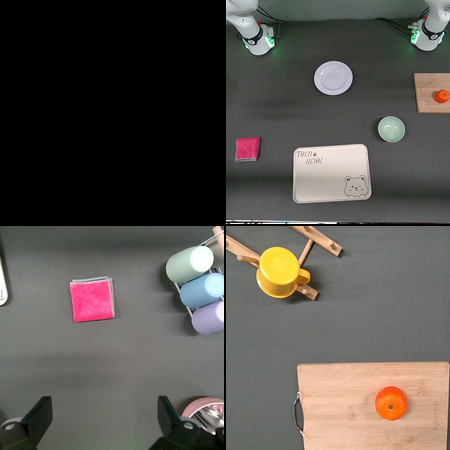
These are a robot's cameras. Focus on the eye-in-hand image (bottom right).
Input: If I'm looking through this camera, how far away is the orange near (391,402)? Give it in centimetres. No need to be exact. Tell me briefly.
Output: From where the picture was taken, the orange near (391,402) is about 56 centimetres away.
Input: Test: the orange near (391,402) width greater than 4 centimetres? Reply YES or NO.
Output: YES.
